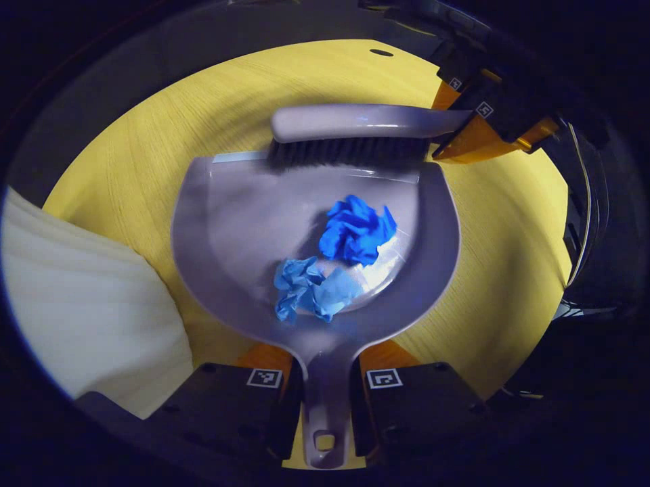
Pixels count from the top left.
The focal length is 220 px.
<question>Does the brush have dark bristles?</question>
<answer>Yes, its bristles are dark.</answer>
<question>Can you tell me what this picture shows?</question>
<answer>Robot grippers hold a purple-grey dustpan and a matching hand brush above a yellowish wood-grain surface, with two crumpled blue pieces in the pan and a white ribbed object off to the left.</answer>
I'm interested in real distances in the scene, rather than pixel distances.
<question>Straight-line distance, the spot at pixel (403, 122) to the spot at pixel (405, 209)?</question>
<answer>8.1 centimetres.</answer>
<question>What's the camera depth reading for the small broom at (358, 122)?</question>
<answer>10.4 centimetres.</answer>
